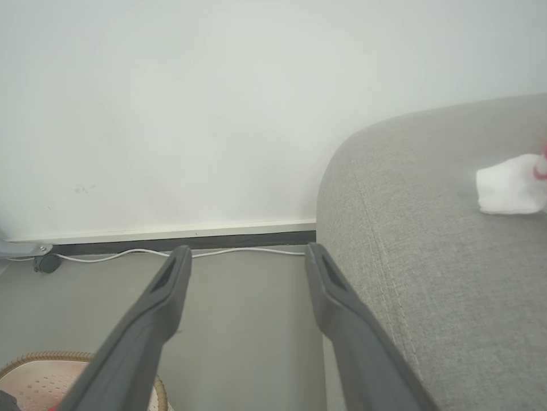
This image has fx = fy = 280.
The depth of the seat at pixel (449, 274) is 6.5 inches.
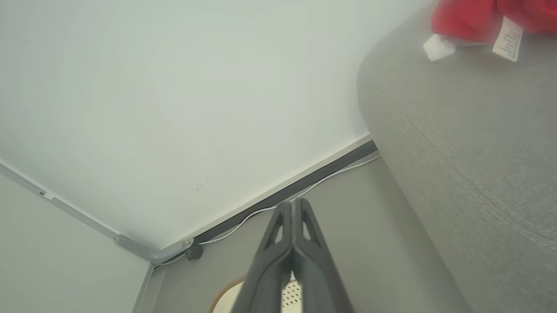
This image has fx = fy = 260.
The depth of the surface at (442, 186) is 9.8 inches.
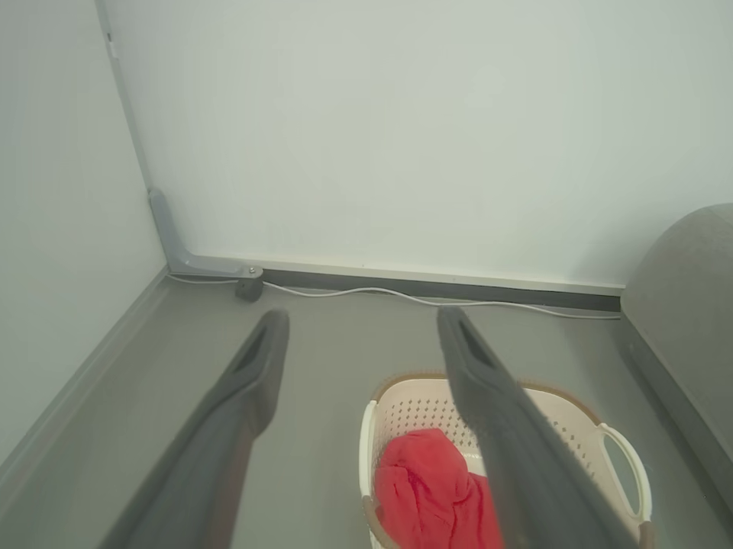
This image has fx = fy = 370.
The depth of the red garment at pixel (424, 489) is 18.6 inches.
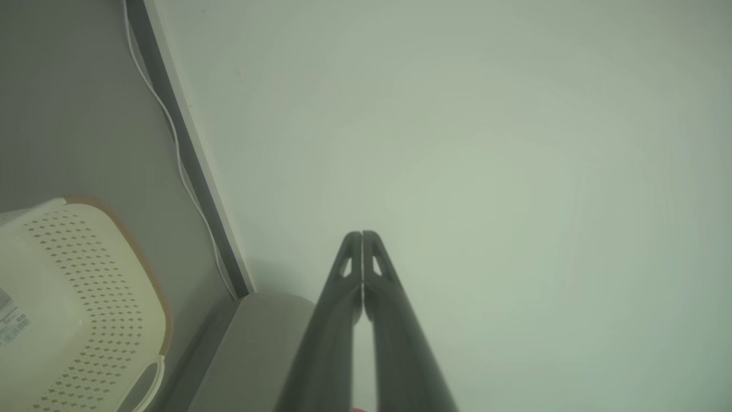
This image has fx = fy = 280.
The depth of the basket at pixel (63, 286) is 16.6 inches.
